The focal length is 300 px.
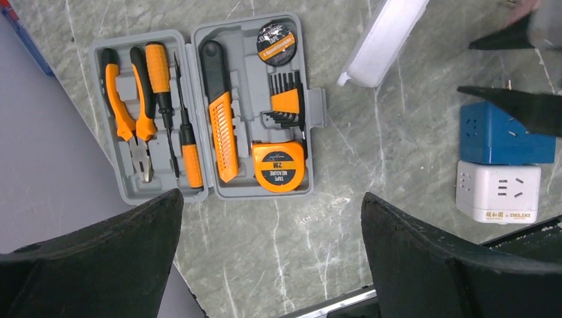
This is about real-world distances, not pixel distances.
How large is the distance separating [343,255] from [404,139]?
0.166 m

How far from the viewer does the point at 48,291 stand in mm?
64

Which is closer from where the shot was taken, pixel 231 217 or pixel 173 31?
pixel 173 31

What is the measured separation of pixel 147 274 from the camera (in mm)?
109

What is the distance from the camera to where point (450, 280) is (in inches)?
2.71

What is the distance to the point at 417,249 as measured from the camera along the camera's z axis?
86 millimetres

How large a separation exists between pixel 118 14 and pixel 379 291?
0.405 m

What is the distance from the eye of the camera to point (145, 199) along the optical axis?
0.392 metres

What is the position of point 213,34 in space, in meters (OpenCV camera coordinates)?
(-0.076, -0.139, 0.335)

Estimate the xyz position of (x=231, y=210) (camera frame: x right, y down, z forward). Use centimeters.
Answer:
(-6.5, 6.8, 39.4)

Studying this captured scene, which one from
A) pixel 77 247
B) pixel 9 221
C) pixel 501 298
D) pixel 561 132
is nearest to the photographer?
pixel 501 298

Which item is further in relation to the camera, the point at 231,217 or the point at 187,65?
the point at 231,217

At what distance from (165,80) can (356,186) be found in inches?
10.13

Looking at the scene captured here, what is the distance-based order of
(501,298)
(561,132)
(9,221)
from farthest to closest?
1. (9,221)
2. (561,132)
3. (501,298)

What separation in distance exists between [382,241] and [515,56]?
12.32 inches

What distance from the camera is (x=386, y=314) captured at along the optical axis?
0.111m

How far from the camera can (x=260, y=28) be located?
32.0 centimetres

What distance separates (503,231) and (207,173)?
35.9 centimetres

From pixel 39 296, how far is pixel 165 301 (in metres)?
0.412

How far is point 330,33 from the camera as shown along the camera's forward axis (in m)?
0.329

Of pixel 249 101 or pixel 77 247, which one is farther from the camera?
pixel 249 101

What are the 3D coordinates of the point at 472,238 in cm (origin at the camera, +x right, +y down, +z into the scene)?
(23.1, 9.6, 35.5)

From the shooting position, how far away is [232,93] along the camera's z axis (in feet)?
1.144
